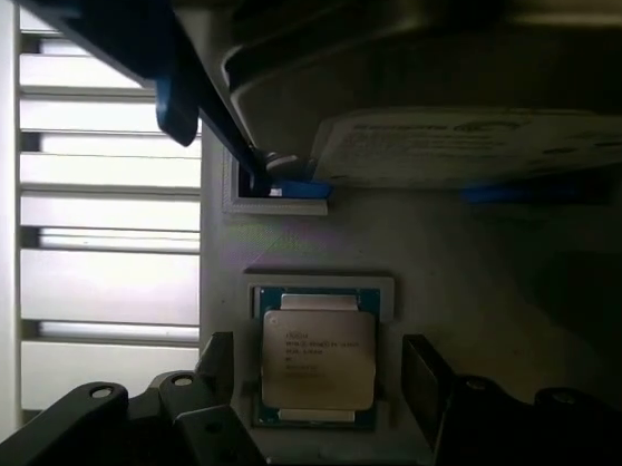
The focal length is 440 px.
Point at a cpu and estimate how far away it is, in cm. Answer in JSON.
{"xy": [317, 355], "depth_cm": 16.3}
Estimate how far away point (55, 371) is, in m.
0.186
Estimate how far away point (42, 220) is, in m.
0.183
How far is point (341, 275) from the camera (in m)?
0.174
